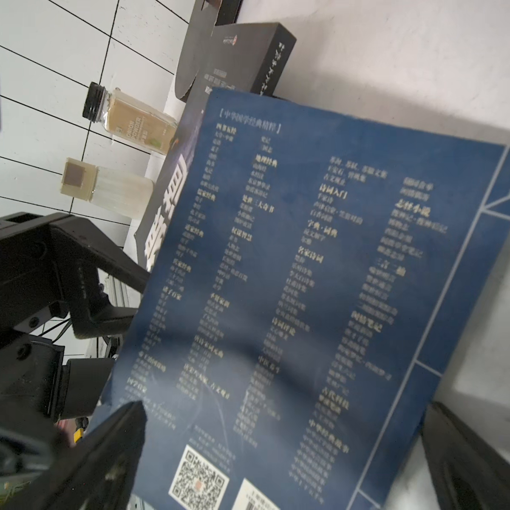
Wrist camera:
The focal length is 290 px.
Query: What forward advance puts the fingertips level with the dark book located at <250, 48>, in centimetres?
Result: Approx. 13.9 centimetres.
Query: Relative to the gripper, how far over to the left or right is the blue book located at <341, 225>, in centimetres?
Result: Right: 2.1 centimetres.
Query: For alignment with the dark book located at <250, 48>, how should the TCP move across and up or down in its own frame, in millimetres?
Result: Left: 21 millimetres, up: 114 millimetres.
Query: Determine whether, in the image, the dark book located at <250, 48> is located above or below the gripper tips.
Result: Above.
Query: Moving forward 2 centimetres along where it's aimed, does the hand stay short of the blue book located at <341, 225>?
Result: Yes.
